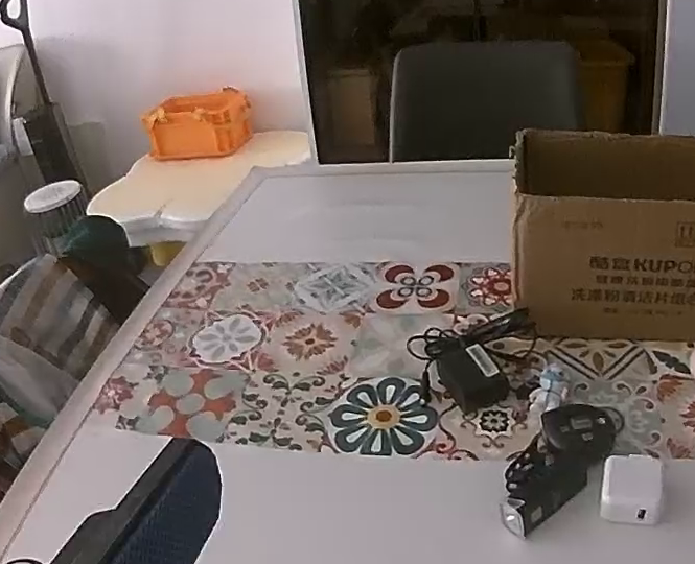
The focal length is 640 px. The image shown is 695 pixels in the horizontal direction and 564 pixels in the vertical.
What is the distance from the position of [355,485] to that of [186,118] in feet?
5.115

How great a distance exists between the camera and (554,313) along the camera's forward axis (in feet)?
1.835

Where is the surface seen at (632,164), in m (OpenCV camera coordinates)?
(0.286, -0.120, 0.596)

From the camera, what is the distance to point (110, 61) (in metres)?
2.029

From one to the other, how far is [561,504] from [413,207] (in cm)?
51.2

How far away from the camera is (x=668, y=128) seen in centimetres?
127.4

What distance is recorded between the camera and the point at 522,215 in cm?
51.4

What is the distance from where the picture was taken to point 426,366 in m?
0.561

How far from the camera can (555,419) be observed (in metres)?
0.463

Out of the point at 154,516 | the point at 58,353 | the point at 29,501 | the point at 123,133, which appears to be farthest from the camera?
the point at 123,133

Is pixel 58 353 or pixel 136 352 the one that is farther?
pixel 58 353

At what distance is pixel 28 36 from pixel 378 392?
1.880 m

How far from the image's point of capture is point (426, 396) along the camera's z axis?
1.777ft

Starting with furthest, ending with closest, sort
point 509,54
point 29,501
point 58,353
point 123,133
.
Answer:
point 123,133 > point 509,54 > point 58,353 > point 29,501

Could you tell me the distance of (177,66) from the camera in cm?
197.9

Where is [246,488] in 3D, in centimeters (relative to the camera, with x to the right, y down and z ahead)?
(-8.5, 16.2, 48.8)

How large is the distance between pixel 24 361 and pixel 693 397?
675mm

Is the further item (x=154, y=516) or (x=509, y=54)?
(x=509, y=54)

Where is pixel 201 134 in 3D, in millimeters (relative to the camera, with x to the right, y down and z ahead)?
(-443, -426, 1835)

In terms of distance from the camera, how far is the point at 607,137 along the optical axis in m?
0.592

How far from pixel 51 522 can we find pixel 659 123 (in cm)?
135.7

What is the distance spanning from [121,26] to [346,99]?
3.066 feet

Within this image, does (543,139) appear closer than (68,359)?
Yes
